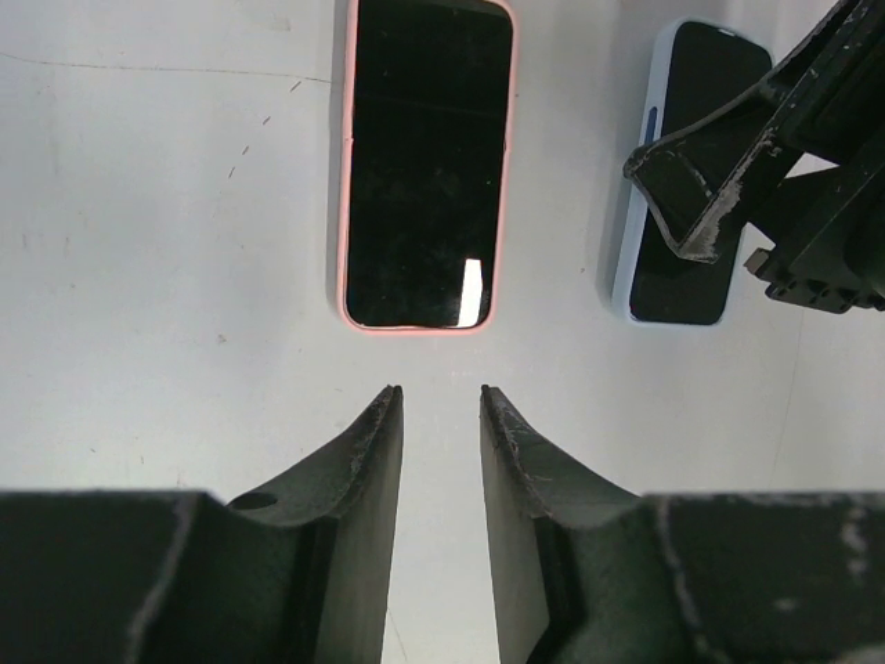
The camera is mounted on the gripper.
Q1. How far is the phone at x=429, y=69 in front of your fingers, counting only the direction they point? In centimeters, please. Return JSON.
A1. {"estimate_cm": 15.8}

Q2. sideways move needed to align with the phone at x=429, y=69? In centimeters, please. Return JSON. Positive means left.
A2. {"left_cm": 0.5}

